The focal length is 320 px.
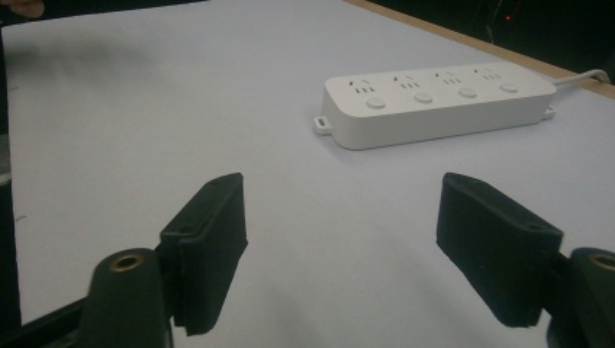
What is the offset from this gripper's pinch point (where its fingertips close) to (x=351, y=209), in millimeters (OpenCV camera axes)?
(20, 17, 92)

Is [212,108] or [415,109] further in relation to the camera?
[212,108]

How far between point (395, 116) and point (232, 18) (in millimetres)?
372

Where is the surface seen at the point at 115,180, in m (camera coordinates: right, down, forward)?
(-0.132, 0.005, 0.215)

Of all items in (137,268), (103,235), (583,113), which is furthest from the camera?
(583,113)

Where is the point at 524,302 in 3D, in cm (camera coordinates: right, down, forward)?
(5.0, 2.9, 7.1)

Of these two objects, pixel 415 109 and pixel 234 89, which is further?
pixel 234 89

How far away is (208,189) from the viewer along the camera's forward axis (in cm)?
8.8

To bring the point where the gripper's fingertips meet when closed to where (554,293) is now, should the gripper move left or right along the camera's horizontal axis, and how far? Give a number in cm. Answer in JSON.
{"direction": "right", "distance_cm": 4.5}

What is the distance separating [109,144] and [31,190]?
0.192ft

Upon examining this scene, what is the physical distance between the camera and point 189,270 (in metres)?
0.07

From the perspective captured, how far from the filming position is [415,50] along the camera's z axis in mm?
415

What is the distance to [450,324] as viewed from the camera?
152 millimetres

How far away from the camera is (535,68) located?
421 mm

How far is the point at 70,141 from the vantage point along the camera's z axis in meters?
0.24

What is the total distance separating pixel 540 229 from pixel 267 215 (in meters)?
0.15

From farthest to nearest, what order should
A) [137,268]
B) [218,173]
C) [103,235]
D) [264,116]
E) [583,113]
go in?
[583,113] > [264,116] > [218,173] > [103,235] > [137,268]

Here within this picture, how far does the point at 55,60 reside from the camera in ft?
1.16

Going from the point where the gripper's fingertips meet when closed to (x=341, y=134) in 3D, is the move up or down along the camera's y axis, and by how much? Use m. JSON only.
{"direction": "up", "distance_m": 0.037}

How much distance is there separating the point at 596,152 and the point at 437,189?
156mm

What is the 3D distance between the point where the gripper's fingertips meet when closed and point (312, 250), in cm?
7.7

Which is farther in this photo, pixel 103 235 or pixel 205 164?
pixel 205 164

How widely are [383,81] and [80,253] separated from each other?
24.9 cm

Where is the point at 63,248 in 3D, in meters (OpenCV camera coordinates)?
(-0.135, 0.042, 0.174)

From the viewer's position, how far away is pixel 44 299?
152 mm

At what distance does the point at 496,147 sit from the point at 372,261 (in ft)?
0.54

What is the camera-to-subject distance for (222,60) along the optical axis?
0.37 meters
